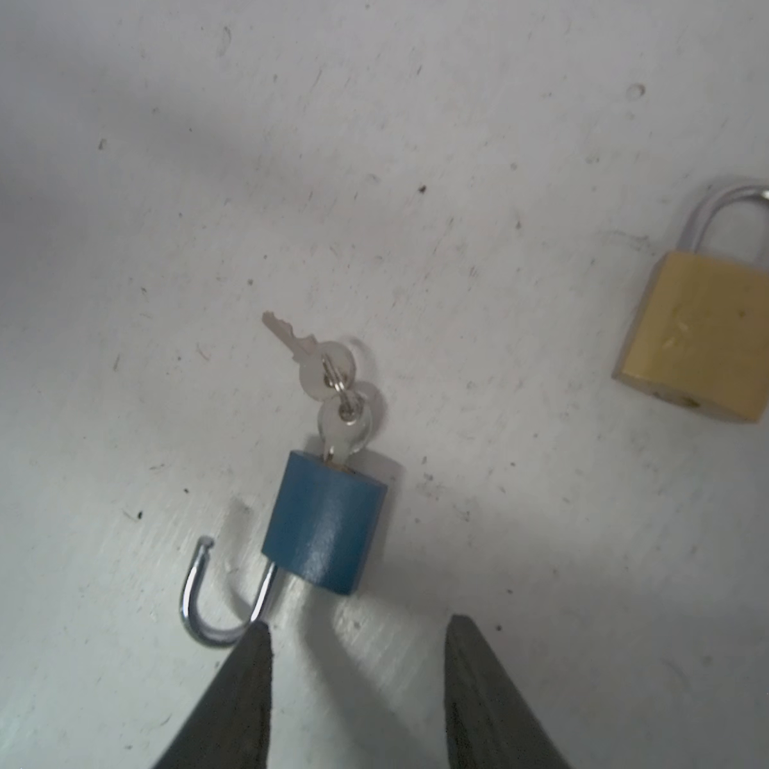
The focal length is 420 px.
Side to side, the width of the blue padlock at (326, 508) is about 23 millimetres.
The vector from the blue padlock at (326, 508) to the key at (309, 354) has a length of 38 millimetres.
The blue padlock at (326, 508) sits 95 millimetres from the camera.
